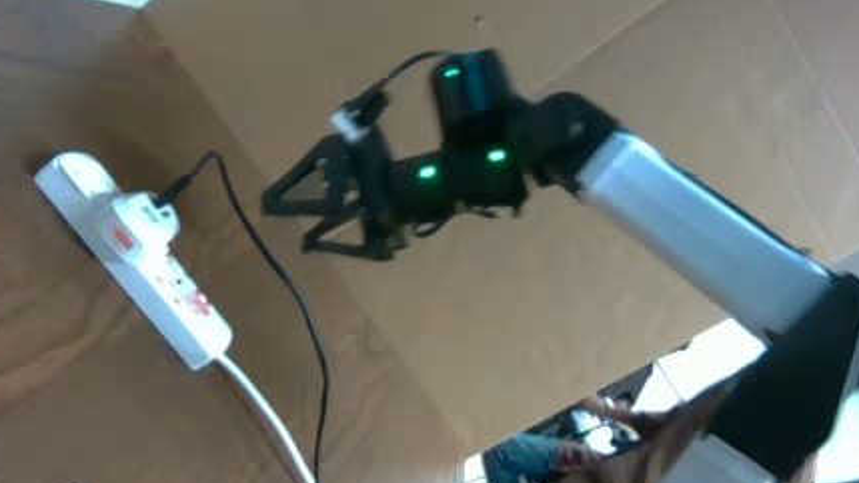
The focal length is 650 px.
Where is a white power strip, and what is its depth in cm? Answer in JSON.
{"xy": [129, 229], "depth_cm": 51.1}
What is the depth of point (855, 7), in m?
0.755
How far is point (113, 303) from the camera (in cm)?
52.1
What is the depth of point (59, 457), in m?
0.400
